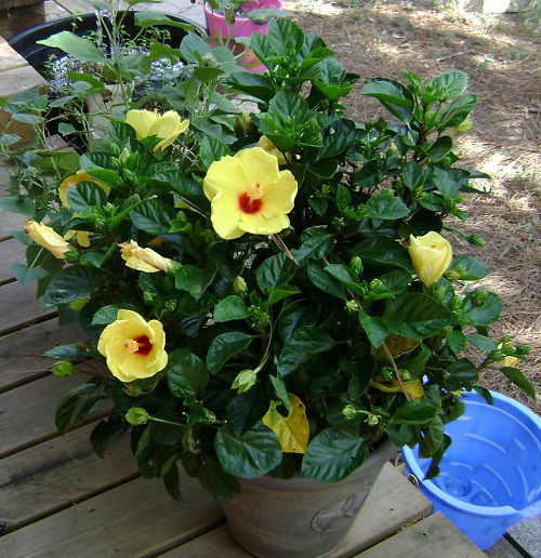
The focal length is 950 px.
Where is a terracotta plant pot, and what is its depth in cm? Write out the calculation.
Position in the image: (301, 512)
Endpoints: (234, 535), (394, 451)
Span in pixels = sqrt((394 - 234)^2 + (535 - 451)^2) = 181 px
Physical span: about 27.3 cm
Distance = focal length * physical span / span in pixels = 950 * 27.3 / 181 = 143.3 cm
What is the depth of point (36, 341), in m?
1.832
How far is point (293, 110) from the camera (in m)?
1.335
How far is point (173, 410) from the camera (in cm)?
132.1
